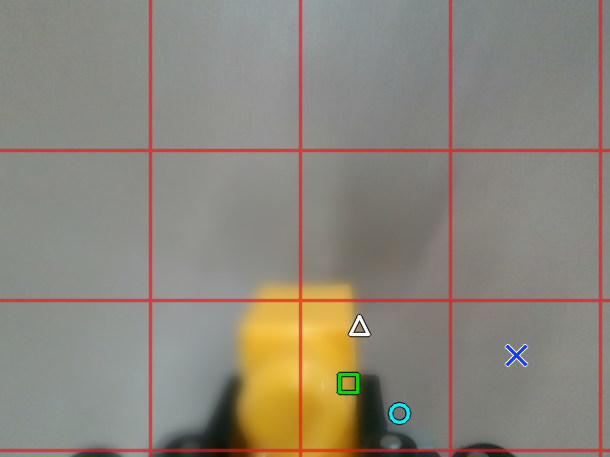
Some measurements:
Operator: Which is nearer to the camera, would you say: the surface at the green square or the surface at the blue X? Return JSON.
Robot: {"answer": "surface at the green square"}
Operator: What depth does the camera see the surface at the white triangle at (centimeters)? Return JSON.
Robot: {"answer_cm": 23.7}
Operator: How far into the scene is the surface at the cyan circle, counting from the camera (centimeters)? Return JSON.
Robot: {"answer_cm": 24.5}
